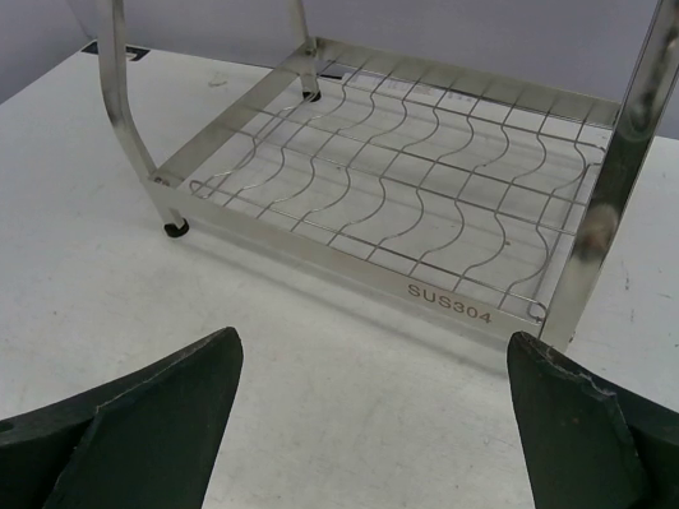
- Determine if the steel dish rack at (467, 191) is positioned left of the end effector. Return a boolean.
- False
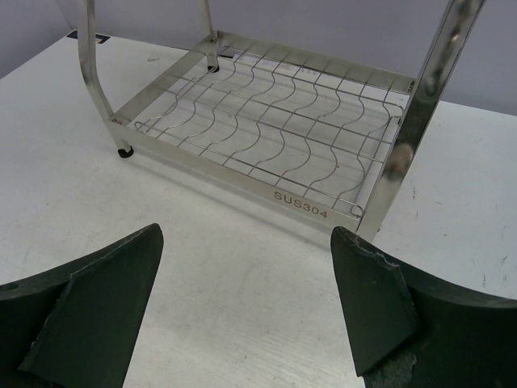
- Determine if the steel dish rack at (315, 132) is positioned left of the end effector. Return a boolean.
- False
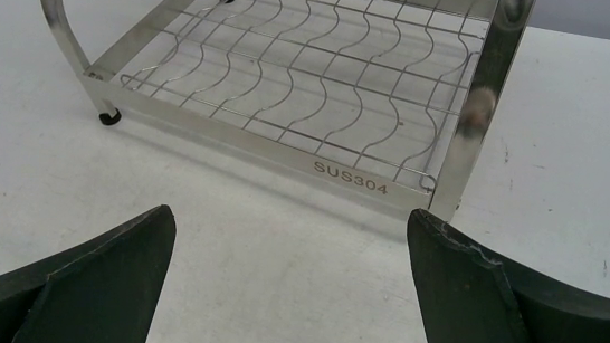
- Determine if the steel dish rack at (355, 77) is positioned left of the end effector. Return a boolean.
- False
